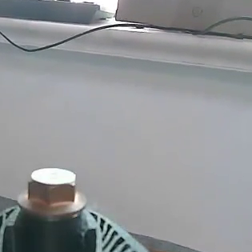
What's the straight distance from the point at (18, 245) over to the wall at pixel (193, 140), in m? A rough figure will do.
0.33
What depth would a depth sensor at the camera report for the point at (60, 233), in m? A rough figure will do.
0.10
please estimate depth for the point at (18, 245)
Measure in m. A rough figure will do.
0.11
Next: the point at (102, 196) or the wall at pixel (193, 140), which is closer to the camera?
wall at pixel (193, 140)
